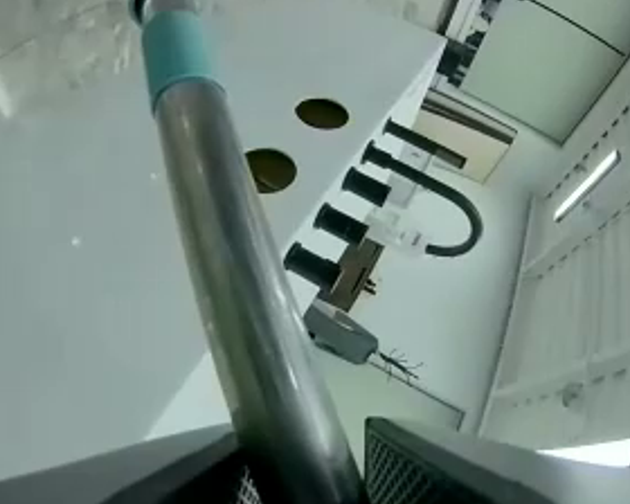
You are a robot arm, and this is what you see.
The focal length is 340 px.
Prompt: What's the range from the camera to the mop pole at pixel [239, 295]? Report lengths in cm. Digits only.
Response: 10.5

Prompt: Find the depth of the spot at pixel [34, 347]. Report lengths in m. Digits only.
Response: 0.345

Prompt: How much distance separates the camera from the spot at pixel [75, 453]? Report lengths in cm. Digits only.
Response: 29.7

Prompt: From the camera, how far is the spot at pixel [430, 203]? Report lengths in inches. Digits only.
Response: 192.7

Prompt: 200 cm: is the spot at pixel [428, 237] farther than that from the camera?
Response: yes

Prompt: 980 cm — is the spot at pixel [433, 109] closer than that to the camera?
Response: yes

